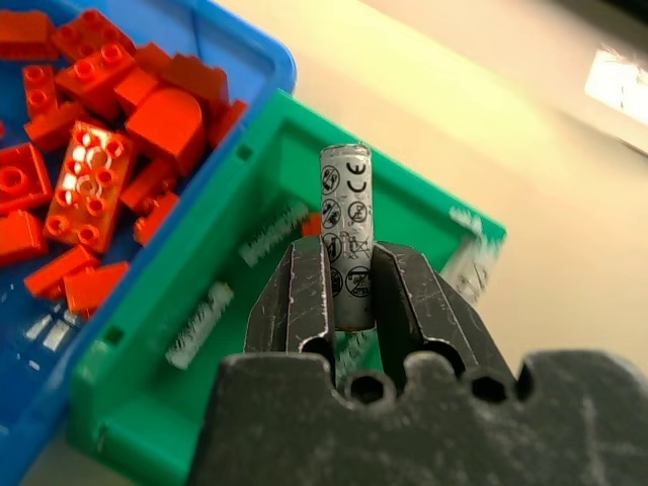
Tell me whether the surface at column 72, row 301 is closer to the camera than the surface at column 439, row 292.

No

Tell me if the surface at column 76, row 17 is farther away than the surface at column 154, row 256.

Yes

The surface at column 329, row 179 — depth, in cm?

11 centimeters

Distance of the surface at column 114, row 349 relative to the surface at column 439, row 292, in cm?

11 centimeters

